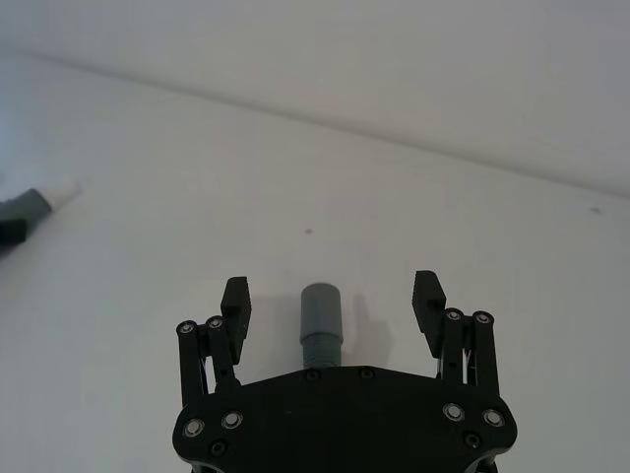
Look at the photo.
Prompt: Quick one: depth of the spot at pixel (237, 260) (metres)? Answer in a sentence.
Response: Looking through the camera, the spot at pixel (237, 260) is about 0.330 m away.

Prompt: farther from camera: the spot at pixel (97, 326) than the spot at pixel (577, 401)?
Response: yes

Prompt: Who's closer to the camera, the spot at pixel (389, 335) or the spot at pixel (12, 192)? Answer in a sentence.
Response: Of the two, the spot at pixel (389, 335) and the spot at pixel (12, 192), the one nearest the camera is the spot at pixel (389, 335).

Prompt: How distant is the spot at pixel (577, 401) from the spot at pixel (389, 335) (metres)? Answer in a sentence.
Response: The segment joining the spot at pixel (389, 335) and the spot at pixel (577, 401) has a length of 0.129 m.

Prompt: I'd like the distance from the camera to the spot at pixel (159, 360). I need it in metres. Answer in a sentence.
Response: In camera coordinates, the spot at pixel (159, 360) has a depth of 0.275 m.

